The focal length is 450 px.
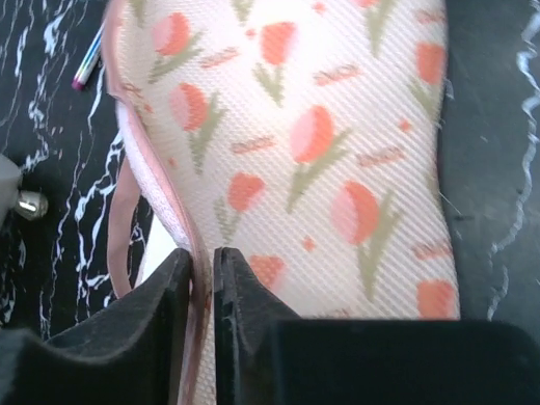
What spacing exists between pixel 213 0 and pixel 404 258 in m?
0.170

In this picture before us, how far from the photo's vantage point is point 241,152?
232 millimetres

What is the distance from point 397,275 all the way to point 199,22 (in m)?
0.169

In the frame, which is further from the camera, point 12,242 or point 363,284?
point 12,242

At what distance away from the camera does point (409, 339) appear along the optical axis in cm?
3.5

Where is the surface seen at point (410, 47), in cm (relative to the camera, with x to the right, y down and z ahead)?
(6.7, -7.4, 22.2)

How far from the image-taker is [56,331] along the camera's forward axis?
359 millimetres

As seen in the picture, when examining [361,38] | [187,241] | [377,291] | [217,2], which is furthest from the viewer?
[217,2]

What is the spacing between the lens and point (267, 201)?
0.218 metres

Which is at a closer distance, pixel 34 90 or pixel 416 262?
pixel 416 262

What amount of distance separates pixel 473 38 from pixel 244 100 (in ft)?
0.400

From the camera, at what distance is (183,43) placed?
0.815ft

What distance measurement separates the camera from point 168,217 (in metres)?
0.159

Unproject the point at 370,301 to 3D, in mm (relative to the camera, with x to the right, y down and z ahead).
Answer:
(42, 42, 194)

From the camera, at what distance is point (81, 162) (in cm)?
37.7

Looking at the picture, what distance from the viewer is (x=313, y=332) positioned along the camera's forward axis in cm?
3.5

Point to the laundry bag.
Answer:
(304, 129)

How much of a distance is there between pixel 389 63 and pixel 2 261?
0.390m
